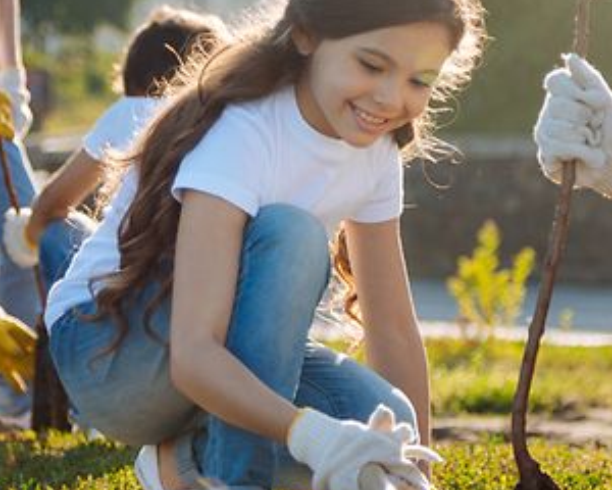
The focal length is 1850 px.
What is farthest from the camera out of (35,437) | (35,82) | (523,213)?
(35,82)

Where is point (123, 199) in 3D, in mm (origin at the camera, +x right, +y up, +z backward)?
(-326, 82, -3311)

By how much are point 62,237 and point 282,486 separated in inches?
84.0

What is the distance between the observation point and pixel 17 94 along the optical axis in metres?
5.72

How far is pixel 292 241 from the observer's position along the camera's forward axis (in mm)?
2994

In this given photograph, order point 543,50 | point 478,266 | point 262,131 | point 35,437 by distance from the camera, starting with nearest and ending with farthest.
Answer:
point 262,131 < point 35,437 < point 478,266 < point 543,50

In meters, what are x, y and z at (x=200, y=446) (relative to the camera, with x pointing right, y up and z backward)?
(-0.19, -0.36, -3.28)

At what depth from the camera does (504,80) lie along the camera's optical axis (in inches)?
966

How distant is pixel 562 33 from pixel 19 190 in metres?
19.6

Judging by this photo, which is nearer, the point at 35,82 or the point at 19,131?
the point at 19,131

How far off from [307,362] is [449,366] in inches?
228

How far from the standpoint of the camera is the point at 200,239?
9.72 ft

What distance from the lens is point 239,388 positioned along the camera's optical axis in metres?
2.89

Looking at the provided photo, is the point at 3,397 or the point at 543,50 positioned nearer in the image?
the point at 3,397

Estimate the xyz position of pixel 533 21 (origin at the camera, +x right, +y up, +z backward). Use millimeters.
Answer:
(3176, 3119, -25810)

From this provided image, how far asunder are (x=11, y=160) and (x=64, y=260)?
49 cm

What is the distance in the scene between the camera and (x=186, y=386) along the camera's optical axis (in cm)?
293

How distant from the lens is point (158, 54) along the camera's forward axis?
4756 millimetres

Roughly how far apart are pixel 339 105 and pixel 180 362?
528 mm

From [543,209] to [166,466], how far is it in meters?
14.3

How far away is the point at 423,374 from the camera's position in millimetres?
3444

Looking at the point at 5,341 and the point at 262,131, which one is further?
the point at 5,341

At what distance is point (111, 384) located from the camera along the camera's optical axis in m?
3.27
